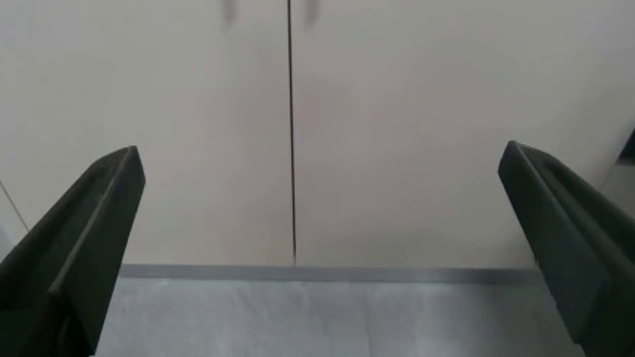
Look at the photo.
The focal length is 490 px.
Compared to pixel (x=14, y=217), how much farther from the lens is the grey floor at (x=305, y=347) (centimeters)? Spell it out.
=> Twelve centimetres
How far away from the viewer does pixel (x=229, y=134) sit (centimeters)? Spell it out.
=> Sixty-one centimetres
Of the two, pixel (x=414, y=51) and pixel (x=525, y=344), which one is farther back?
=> Pixel (x=525, y=344)
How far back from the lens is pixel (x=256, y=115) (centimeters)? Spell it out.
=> Fifty-eight centimetres
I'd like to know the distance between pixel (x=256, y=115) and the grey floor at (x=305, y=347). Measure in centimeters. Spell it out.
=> Forty-four centimetres
